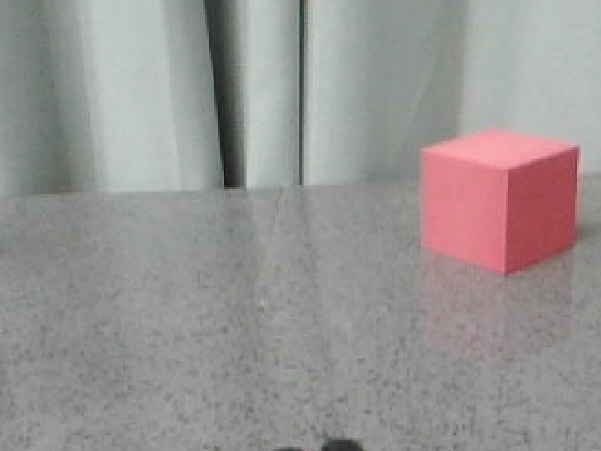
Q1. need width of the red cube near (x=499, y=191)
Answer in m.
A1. Approximately 0.084 m.

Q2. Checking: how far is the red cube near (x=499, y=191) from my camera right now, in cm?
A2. Approximately 46.7 cm.

